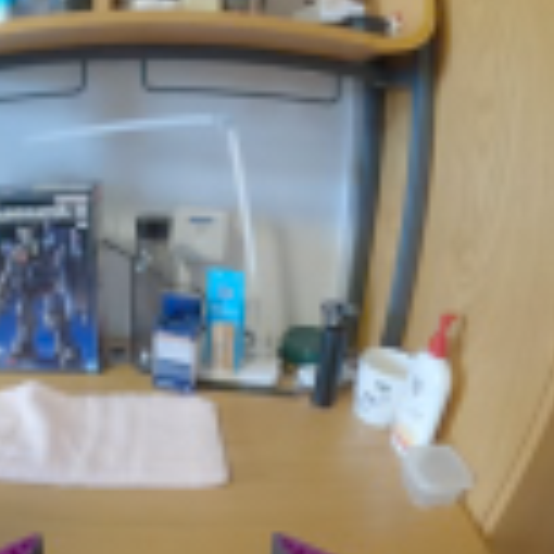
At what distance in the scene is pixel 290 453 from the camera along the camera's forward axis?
60.7cm

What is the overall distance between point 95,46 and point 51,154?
24.6 cm

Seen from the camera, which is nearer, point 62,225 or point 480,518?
point 480,518

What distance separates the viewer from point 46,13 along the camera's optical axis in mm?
488

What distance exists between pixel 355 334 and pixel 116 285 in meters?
0.481

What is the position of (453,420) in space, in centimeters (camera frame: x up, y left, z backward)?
(-18.2, -25.4, -60.5)

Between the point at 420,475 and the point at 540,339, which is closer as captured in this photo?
the point at 540,339

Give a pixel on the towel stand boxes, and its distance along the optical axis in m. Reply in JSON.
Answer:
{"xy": [29, 274], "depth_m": 0.645}

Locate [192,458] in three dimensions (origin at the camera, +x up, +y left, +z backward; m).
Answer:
(-0.224, 0.099, -0.552)

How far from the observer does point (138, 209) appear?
32.74 inches

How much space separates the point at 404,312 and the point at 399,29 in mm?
438

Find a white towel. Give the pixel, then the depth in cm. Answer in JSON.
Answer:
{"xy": [89, 437], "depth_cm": 55.4}

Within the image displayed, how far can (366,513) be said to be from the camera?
1.687 ft

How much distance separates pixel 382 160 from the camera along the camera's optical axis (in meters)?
0.839

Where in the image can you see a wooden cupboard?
[545, 187]

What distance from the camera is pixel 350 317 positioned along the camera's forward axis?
68.2cm

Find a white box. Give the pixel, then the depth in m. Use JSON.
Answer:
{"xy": [404, 399], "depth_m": 0.630}

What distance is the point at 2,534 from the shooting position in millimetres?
384

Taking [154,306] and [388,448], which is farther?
[154,306]

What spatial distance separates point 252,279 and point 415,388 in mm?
315

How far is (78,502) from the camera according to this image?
45.8cm

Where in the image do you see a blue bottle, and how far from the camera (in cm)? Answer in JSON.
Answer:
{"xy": [225, 317], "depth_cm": 72.3}
